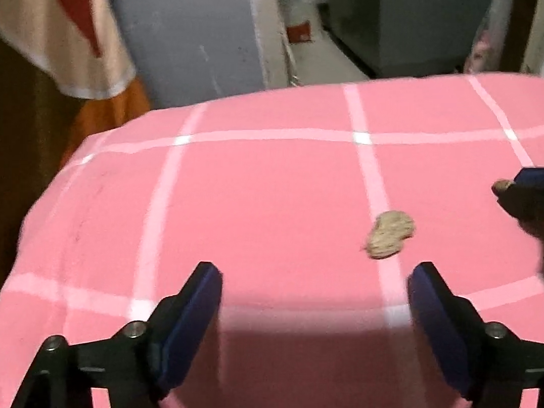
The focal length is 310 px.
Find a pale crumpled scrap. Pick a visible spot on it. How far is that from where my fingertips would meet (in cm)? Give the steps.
Where the fingertips would meet: pixel (312, 265), depth ≈ 13.1 cm
Pale crumpled scrap: pixel (389, 235), depth ≈ 13.0 cm
Forward = object depth − fingertip depth = 13.0 − 13.1 = -0.1 cm
Right of the fingertips ≈ 3.3 cm
Down from the fingertips ≈ -1.3 cm
Straight-line distance = √(forward² + right² + down²) = √((-0.1)² + 3.3² + (-1.3)²) = 3.5 cm
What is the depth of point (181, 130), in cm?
18.1
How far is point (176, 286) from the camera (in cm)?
11.4
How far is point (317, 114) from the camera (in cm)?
19.0
